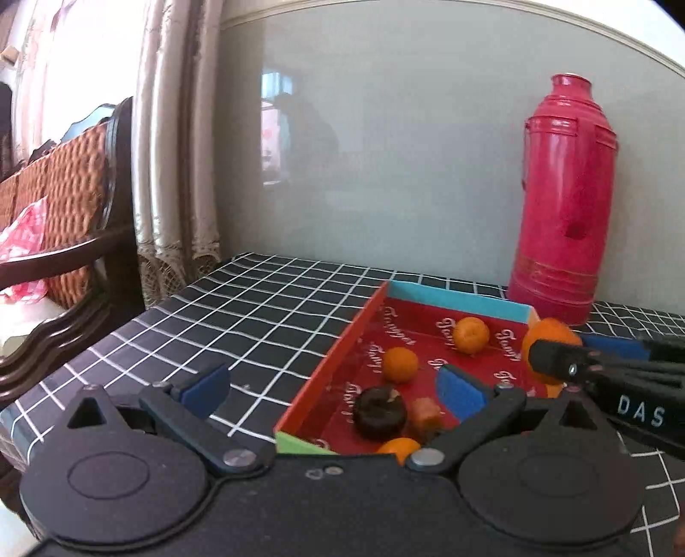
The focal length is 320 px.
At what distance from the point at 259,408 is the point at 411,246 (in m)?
0.417

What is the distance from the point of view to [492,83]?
41.5 cm

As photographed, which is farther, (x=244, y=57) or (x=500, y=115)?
(x=244, y=57)

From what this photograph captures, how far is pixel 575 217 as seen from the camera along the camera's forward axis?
317 millimetres

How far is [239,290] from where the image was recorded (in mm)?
455

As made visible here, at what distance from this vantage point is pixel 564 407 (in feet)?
0.231

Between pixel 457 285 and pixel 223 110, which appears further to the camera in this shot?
pixel 223 110

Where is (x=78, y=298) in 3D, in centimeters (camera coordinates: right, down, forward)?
(-63.8, 2.2, 60.3)

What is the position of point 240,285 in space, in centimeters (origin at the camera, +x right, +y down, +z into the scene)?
(-14.3, -0.6, 46.9)

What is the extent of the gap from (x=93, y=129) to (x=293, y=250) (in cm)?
63.5

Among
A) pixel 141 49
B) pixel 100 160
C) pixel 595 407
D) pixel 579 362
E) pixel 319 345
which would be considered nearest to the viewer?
pixel 595 407

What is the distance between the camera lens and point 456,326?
31.2 centimetres

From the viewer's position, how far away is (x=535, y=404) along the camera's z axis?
7.9cm

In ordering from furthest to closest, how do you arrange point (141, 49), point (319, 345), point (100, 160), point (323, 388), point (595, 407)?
point (100, 160) → point (141, 49) → point (319, 345) → point (323, 388) → point (595, 407)

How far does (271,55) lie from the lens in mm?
516

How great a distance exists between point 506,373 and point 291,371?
21.0 centimetres

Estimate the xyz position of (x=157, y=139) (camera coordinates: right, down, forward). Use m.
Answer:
(-0.326, -0.275, 0.473)

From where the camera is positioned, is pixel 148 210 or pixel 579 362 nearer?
pixel 579 362

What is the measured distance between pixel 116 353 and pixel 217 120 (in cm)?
54.5

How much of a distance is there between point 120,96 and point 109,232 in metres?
0.506

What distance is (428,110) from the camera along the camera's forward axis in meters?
0.472

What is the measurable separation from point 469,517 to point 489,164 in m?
0.551

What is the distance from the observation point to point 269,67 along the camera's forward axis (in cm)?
52.8
